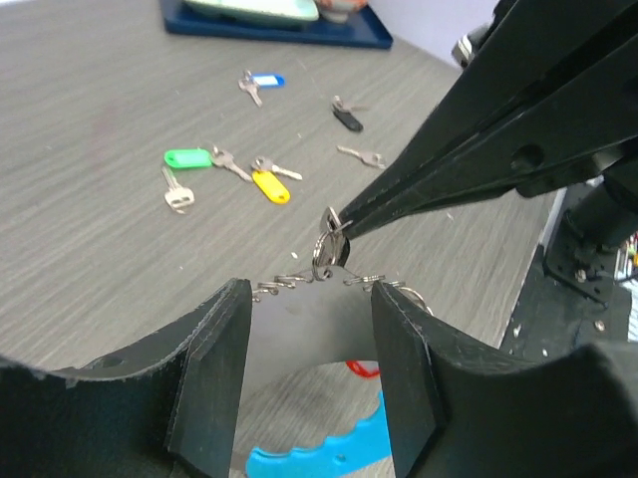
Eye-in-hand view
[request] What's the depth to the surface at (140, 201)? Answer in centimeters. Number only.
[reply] 34.6
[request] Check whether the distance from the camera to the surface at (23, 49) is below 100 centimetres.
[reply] Yes
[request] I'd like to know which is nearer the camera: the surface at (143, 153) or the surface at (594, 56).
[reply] surface at (594, 56)
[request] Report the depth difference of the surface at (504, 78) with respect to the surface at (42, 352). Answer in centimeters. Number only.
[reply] -13.8
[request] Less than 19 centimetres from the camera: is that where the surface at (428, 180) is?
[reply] Yes
